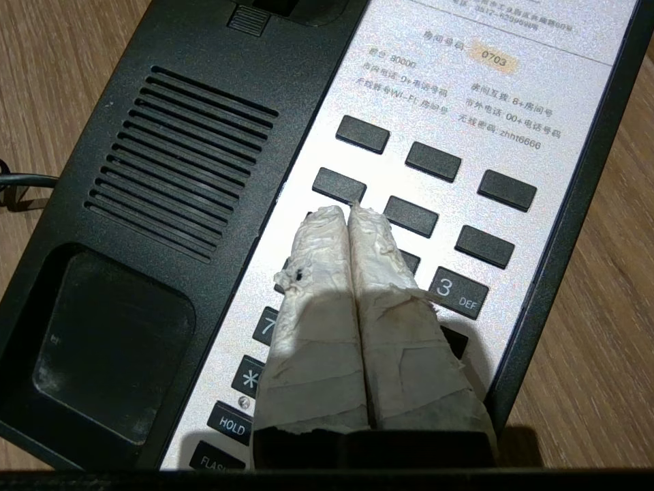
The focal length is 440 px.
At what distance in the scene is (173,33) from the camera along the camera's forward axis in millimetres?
143

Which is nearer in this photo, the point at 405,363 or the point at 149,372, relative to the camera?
the point at 405,363

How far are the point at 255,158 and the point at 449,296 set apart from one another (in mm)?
68

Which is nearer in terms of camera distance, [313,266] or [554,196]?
[313,266]

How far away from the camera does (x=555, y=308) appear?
170 mm

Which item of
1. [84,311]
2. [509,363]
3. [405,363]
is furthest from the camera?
[84,311]

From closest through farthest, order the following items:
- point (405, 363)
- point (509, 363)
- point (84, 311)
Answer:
point (405, 363)
point (509, 363)
point (84, 311)

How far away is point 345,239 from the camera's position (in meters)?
0.106

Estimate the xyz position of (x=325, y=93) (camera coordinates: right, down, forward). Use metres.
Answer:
(-0.001, -0.046, 0.135)

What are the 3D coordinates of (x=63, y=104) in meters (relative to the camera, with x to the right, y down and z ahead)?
(-0.119, -0.063, 0.195)

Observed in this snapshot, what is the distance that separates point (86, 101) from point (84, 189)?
0.271 feet

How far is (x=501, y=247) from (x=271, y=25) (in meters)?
0.097

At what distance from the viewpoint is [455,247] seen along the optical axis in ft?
0.403

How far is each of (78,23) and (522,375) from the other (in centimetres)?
23.7

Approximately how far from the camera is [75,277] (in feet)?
0.459

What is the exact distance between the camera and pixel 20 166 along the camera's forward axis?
18.9 centimetres

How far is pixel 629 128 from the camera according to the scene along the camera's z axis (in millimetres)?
190

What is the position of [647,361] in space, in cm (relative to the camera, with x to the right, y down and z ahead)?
(11.4, 4.2, 16.4)

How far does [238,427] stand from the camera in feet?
0.402

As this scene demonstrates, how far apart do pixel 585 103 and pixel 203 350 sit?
0.129m

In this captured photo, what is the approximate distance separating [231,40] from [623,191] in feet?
0.527

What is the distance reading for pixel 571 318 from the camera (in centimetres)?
16.9

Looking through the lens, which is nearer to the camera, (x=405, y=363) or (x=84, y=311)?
(x=405, y=363)
